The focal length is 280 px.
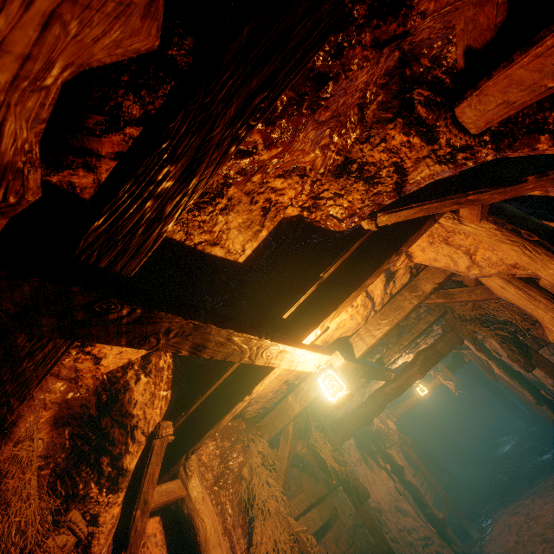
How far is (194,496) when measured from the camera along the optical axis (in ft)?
10.1

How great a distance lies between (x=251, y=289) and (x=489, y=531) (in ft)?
37.3

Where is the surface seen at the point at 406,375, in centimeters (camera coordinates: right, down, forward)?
(266, 202, 570)

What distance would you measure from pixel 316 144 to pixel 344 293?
1353 mm

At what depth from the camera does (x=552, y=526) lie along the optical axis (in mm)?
6492

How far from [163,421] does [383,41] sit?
125 inches

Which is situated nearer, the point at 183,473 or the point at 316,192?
the point at 316,192

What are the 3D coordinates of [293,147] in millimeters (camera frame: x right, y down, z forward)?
(94, -718, 1536)

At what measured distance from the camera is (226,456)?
3.88 metres

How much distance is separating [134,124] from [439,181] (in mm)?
1903

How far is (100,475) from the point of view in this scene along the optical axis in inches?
90.8

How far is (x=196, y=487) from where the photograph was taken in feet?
10.3

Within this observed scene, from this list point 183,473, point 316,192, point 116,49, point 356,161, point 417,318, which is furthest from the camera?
point 417,318

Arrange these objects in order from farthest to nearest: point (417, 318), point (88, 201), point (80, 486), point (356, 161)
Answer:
point (417, 318) > point (80, 486) > point (356, 161) > point (88, 201)

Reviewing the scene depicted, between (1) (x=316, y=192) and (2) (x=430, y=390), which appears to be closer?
(1) (x=316, y=192)

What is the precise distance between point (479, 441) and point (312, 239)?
25403 mm

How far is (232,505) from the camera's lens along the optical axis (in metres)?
3.59

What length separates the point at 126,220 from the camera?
1126 millimetres

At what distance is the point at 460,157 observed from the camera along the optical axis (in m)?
1.57

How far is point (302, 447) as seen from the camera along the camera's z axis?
5.03 m

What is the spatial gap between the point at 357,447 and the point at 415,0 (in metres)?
9.75

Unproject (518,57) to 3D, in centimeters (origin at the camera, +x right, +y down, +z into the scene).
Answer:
(83, -75, 95)

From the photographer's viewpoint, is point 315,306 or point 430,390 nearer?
point 315,306
